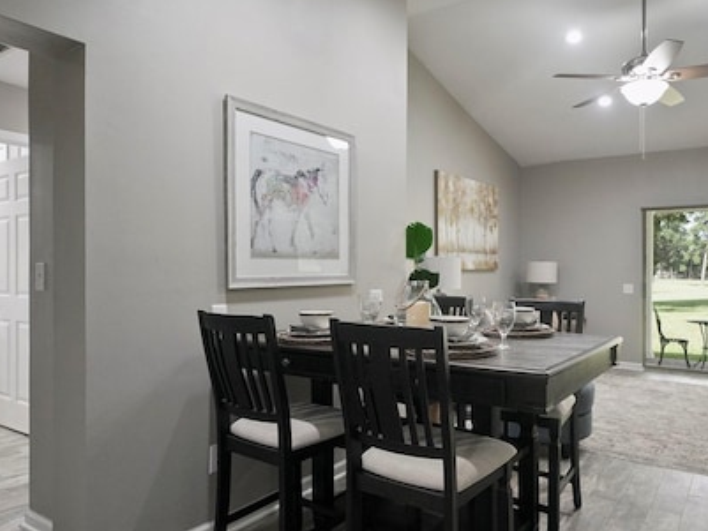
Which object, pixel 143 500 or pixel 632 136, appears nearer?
pixel 143 500

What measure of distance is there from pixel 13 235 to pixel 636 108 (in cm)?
608

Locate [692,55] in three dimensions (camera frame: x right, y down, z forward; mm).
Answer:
(3058, -1891, 4606)

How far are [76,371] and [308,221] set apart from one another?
136 cm

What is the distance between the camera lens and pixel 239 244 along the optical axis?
2667 mm

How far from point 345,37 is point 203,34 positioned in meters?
1.03

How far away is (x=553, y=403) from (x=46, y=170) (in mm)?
2201

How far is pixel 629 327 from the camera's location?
21.9 feet

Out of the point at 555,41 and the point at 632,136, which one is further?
the point at 632,136

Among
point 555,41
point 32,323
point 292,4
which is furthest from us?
point 555,41

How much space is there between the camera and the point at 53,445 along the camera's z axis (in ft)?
7.83

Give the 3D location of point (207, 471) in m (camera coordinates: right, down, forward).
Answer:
(-0.66, 0.95, 2.50)

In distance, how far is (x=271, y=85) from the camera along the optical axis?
9.42 ft

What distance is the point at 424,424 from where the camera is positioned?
1.61 meters

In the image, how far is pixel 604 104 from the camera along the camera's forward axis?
575 centimetres

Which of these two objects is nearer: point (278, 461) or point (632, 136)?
point (278, 461)

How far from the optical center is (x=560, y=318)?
3.15m

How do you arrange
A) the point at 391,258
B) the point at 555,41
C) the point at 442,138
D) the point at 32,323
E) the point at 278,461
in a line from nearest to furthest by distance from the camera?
the point at 278,461 → the point at 32,323 → the point at 391,258 → the point at 555,41 → the point at 442,138

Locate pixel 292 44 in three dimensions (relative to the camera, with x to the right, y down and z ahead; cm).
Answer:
(-32, -119, 299)

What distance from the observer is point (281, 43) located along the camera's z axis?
2.94m

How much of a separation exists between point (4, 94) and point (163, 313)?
9.01 feet

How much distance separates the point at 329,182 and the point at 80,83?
135 cm

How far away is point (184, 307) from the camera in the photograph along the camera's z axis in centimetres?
245
